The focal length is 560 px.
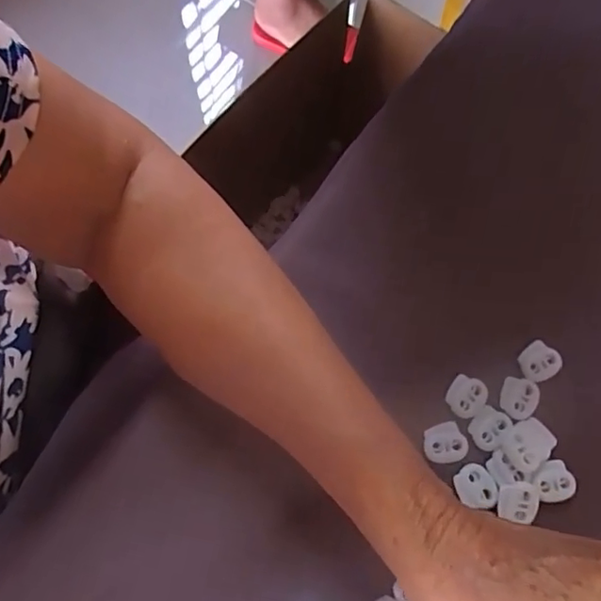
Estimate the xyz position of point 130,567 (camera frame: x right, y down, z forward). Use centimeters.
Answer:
(-8.3, 13.1, 27.6)

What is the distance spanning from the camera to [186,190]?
0.275m

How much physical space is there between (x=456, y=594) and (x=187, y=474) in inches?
5.78

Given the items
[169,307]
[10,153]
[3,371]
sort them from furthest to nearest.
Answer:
[3,371] → [169,307] → [10,153]

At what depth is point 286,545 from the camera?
0.277 meters

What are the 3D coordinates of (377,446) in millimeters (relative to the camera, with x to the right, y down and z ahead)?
(31, 59, 230)

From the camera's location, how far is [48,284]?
0.408 meters

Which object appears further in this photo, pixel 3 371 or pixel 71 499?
pixel 3 371

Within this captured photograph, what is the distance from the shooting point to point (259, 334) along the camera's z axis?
0.814ft

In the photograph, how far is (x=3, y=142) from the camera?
0.705 feet

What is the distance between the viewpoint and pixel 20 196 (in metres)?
0.255

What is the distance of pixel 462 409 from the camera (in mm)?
295

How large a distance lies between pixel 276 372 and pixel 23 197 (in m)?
0.140

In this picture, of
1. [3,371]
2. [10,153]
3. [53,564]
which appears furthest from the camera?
[3,371]

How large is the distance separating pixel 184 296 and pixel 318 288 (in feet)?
0.277

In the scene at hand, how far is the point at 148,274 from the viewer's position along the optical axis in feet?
0.825

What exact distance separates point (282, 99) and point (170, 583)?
0.535 meters

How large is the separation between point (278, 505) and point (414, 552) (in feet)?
0.300

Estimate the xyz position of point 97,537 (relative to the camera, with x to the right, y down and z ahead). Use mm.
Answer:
(-102, 119, 282)

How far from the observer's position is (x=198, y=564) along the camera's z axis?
0.277 meters

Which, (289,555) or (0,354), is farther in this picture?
(0,354)
